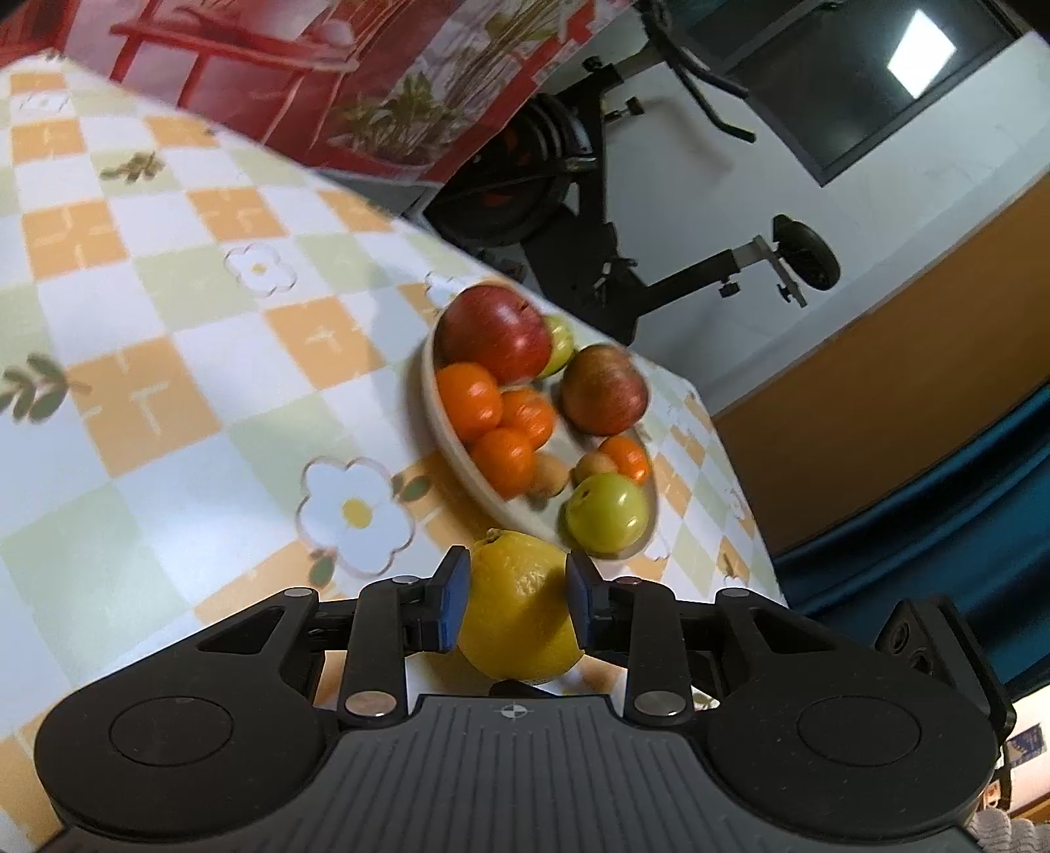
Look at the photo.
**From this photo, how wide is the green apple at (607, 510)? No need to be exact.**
5 cm

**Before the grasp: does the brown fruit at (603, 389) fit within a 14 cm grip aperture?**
Yes

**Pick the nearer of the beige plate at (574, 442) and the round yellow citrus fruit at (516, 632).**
The round yellow citrus fruit

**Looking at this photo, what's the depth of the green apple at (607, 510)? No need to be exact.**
26 cm

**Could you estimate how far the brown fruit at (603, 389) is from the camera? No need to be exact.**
32 cm

